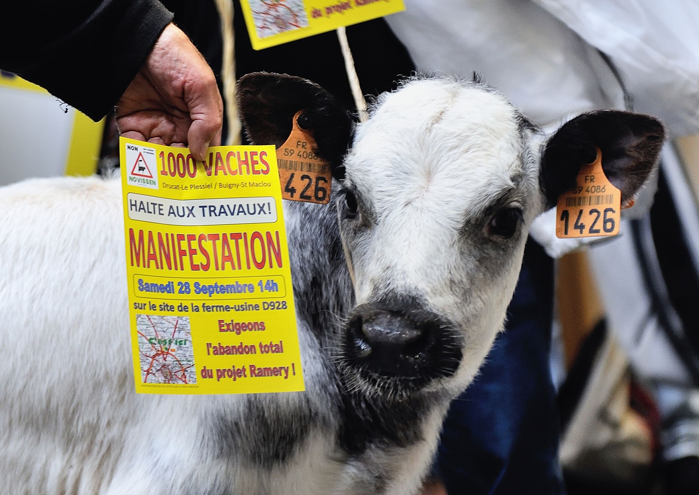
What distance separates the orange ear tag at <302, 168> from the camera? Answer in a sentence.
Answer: From the viewpoint of this photo, the orange ear tag at <302, 168> is 86.6 centimeters away.
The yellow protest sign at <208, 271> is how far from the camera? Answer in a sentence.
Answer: In camera coordinates, the yellow protest sign at <208, 271> has a depth of 76.5 centimeters.
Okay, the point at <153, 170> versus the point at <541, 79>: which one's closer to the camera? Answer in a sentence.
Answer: Of the point at <153, 170> and the point at <541, 79>, nearest the camera position is the point at <153, 170>.
